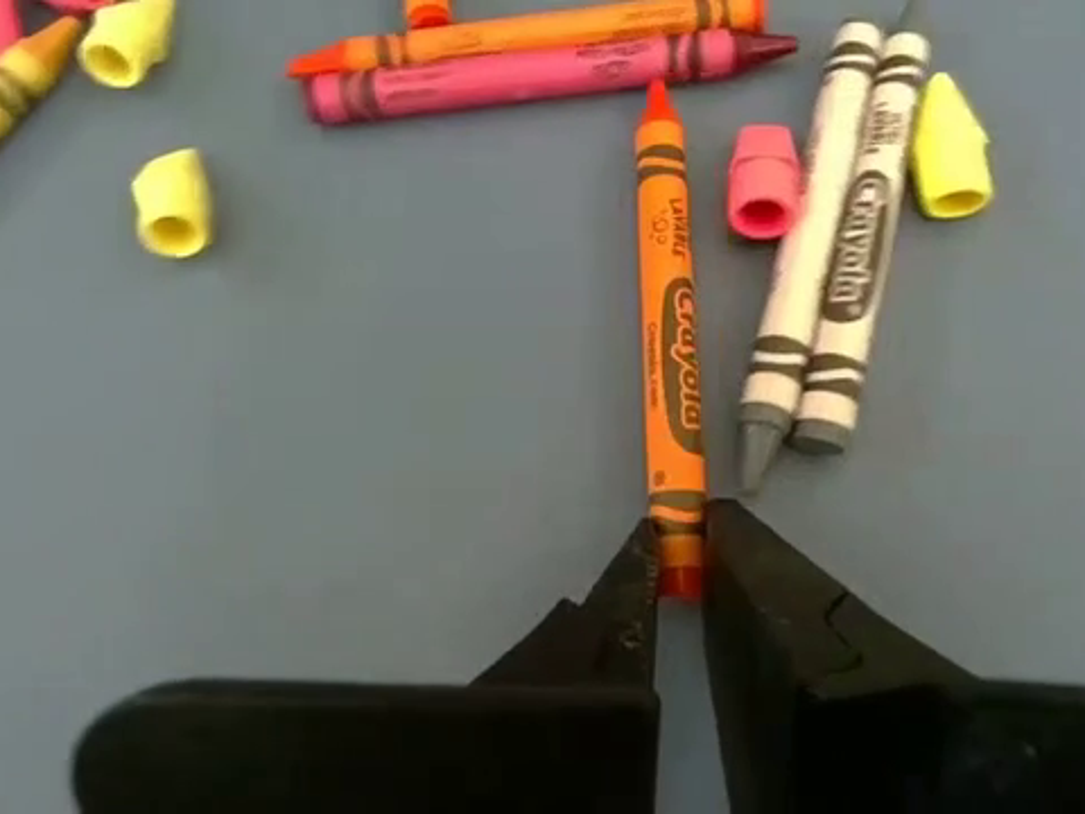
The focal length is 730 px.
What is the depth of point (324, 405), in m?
0.119
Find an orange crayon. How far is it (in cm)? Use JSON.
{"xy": [667, 249], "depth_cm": 11.6}
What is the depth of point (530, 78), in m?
0.130
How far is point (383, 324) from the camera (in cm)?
12.3
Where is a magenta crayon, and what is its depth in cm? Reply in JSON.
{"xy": [511, 78], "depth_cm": 13.0}
